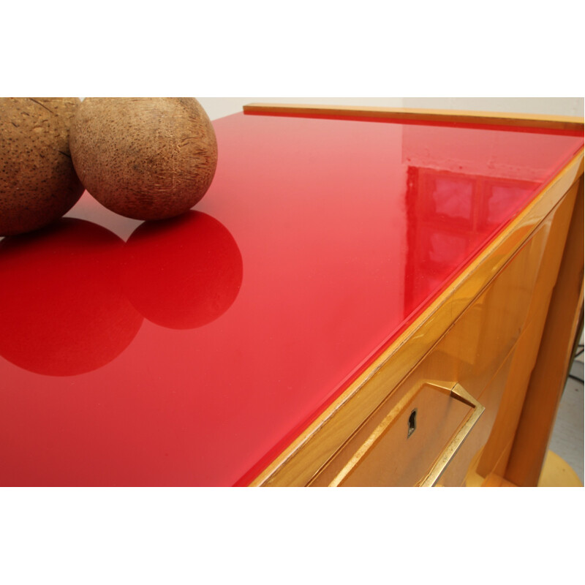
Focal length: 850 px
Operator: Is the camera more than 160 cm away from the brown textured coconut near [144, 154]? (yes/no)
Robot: No.
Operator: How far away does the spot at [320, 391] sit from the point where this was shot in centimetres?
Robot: 53.8 cm.
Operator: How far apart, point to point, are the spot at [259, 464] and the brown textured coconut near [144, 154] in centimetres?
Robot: 27.8 cm.
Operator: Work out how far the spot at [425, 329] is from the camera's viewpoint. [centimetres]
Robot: 60.7 cm.
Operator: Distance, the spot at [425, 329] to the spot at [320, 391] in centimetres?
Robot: 11.0 cm.
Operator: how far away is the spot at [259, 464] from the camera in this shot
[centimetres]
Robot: 50.0 cm.
